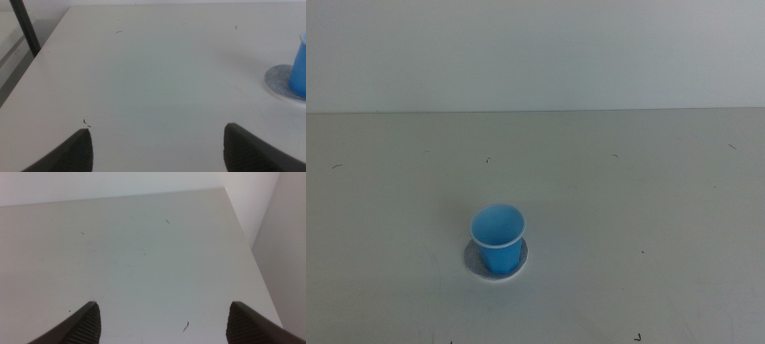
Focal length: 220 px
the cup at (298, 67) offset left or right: Right: 19 centimetres
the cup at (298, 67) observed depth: 28 centimetres
